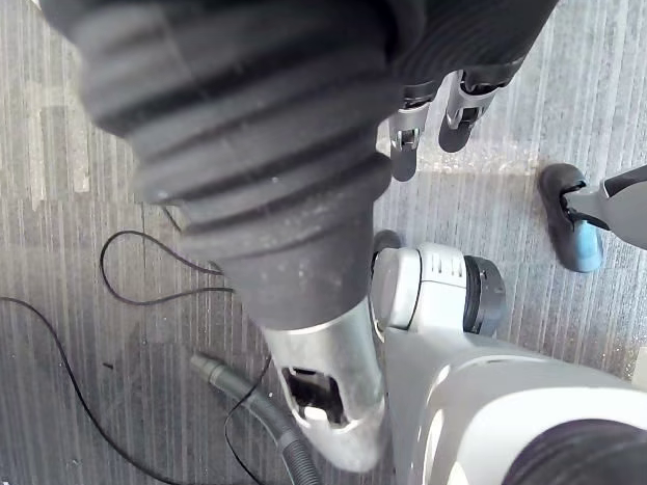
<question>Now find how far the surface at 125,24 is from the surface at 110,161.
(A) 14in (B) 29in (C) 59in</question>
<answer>(B)</answer>
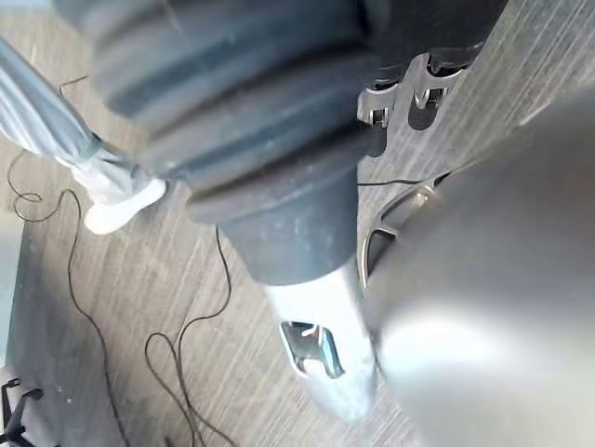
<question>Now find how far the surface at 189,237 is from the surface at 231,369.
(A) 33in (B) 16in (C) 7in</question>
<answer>(B)</answer>
